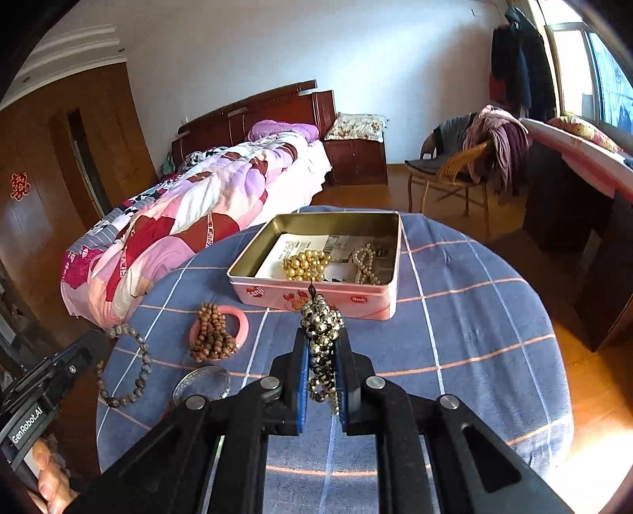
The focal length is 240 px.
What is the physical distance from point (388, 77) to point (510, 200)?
5.581 feet

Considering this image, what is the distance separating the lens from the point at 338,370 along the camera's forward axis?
0.09m

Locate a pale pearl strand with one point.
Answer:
[366, 265]

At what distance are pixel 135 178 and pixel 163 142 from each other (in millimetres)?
623

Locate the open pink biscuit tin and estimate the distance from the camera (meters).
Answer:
[359, 302], 0.239 meters

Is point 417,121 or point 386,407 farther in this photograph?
point 417,121

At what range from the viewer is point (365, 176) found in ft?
6.68

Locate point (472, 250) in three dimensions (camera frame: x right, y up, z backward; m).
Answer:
(0.210, 0.030, -0.284)

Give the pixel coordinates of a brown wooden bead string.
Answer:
(212, 334)

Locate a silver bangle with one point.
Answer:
[204,382]

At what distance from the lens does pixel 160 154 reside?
2.62 metres

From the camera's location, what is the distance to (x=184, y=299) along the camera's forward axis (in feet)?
1.09

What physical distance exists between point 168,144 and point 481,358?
3.68 meters

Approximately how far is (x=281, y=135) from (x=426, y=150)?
43.07 inches

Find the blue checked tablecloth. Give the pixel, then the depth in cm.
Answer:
[475,316], 21.3 cm

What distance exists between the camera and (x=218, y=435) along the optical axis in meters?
0.06

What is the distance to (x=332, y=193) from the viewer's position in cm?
204.4

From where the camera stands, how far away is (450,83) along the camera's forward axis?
1.51m

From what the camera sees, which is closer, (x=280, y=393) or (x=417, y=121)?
(x=280, y=393)

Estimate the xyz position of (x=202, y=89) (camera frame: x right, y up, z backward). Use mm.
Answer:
(-1365, 2132, -1995)

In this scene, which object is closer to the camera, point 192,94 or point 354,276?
point 354,276

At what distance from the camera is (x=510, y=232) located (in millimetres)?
1210
